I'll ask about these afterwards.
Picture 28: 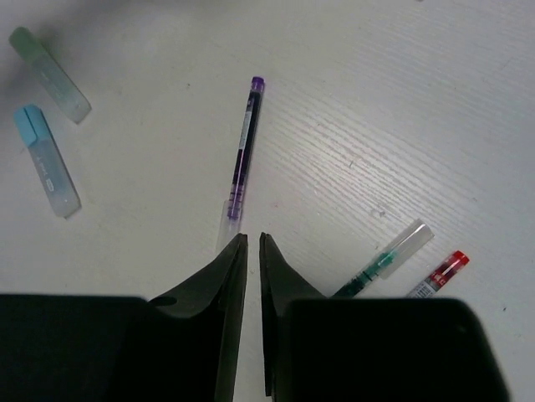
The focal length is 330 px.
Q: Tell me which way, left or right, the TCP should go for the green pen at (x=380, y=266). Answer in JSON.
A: {"result": "right"}
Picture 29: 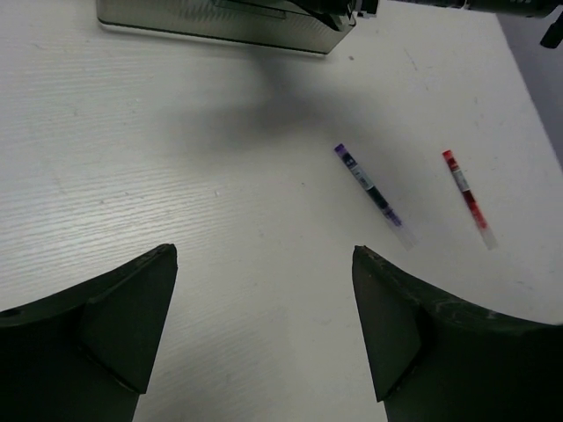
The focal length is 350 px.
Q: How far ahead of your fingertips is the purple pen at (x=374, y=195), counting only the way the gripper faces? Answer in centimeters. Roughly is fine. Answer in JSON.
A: {"result_cm": 17}
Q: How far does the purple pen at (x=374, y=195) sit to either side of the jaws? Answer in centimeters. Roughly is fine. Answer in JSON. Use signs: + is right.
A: {"right_cm": 11}
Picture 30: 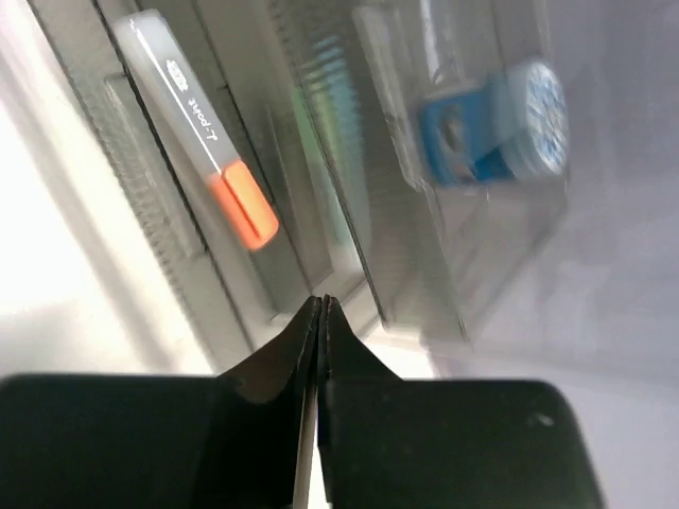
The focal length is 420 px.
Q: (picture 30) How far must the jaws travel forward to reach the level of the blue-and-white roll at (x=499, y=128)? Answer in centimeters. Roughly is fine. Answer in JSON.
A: {"result_cm": 12}
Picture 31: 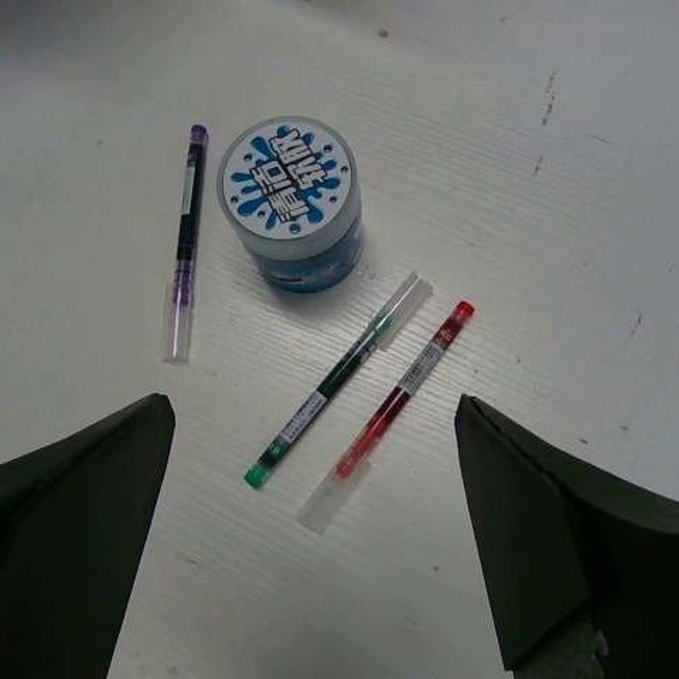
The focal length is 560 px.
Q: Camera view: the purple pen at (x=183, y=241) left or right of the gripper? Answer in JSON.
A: {"result": "left"}
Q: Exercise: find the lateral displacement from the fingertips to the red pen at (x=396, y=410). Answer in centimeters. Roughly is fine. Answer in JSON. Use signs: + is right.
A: {"right_cm": 4}
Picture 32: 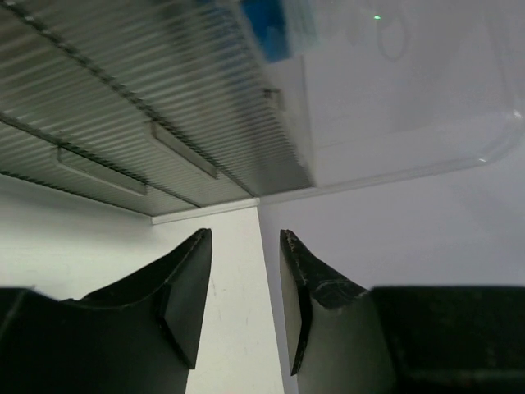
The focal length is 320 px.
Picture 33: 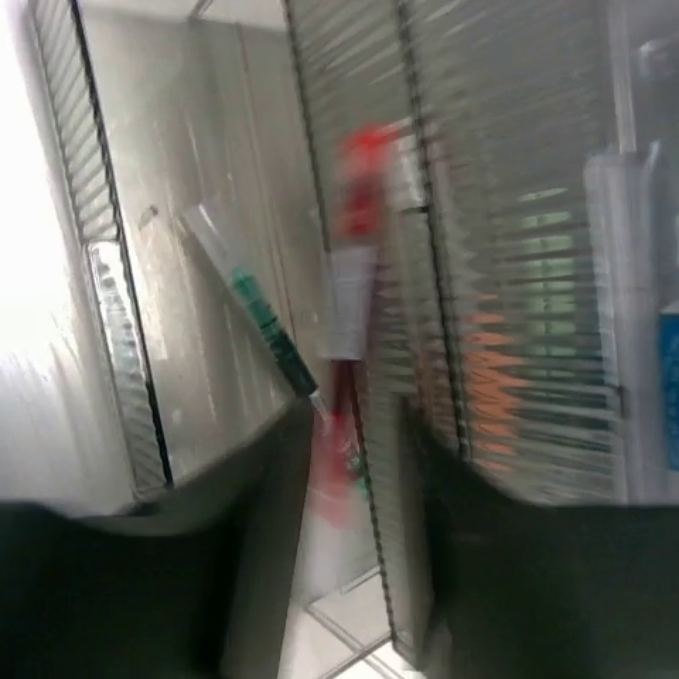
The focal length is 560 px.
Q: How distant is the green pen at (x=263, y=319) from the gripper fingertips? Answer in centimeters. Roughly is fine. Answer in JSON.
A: {"result_cm": 8}
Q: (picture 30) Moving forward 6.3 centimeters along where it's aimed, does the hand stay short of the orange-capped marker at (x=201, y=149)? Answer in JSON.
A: {"result": true}
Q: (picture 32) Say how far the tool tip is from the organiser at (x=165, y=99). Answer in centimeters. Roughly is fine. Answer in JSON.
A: {"result_cm": 7}
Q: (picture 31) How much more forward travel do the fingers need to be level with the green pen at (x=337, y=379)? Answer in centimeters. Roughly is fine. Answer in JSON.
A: {"result_cm": 9}
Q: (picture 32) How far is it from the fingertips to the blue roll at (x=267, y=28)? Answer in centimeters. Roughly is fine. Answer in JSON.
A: {"result_cm": 15}
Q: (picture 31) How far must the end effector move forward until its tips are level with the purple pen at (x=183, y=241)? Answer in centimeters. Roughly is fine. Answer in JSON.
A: {"result_cm": 16}
